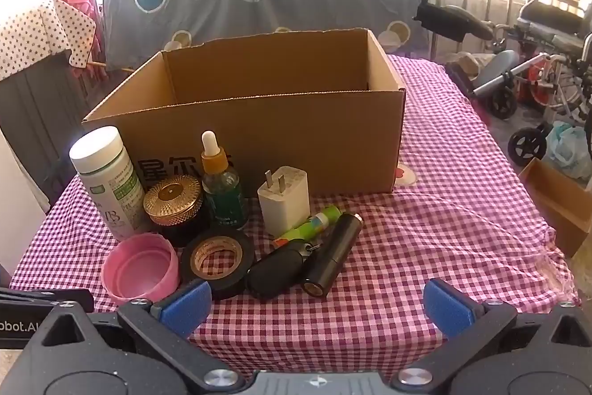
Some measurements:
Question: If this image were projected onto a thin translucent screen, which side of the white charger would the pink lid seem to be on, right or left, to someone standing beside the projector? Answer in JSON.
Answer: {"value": "left"}

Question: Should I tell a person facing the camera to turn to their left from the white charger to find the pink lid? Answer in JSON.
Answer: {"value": "no"}

